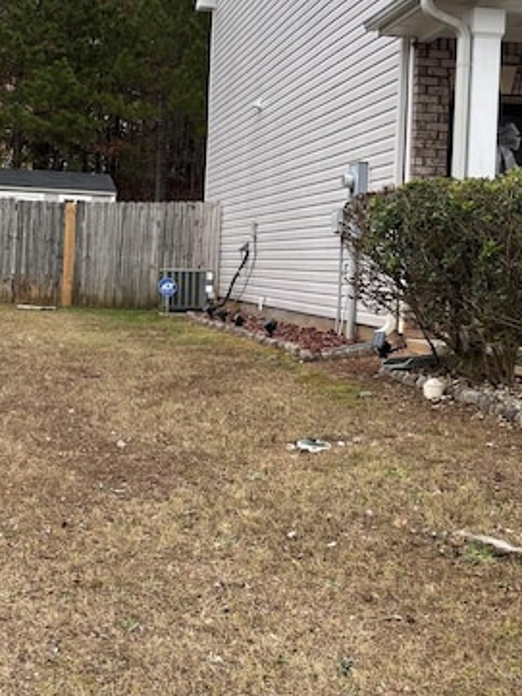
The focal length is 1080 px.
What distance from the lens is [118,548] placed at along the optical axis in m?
4.27

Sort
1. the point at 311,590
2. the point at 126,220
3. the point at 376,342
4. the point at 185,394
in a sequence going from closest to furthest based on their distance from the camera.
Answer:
1. the point at 311,590
2. the point at 185,394
3. the point at 376,342
4. the point at 126,220

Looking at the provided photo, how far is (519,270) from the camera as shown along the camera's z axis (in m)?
5.99

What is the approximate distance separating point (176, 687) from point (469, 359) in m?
4.54

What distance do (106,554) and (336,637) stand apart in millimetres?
1117

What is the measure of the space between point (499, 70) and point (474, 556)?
19.2 ft

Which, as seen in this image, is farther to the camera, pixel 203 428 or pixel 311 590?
pixel 203 428

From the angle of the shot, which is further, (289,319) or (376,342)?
(289,319)

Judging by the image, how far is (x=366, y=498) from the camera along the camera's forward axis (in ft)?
16.1

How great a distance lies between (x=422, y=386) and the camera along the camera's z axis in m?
7.44

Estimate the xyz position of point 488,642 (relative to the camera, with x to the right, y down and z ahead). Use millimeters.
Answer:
(693, 895, 3441)

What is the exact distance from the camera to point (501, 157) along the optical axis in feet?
32.0

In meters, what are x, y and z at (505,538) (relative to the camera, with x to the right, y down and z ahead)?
(0.95, 0.74, 4.35)

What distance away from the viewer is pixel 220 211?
16858 millimetres

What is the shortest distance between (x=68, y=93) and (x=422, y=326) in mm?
14702

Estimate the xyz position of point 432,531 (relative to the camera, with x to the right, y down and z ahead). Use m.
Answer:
(0.69, 0.73, 4.47)

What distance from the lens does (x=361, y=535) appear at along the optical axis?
4439 mm

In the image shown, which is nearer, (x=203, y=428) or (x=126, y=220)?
(x=203, y=428)

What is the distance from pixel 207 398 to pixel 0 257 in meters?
8.86

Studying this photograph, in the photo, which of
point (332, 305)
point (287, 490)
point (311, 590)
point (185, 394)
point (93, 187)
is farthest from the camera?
point (93, 187)

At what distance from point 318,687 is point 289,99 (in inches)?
438

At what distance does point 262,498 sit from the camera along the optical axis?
4.94 metres

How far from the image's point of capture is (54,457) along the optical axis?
5674 mm
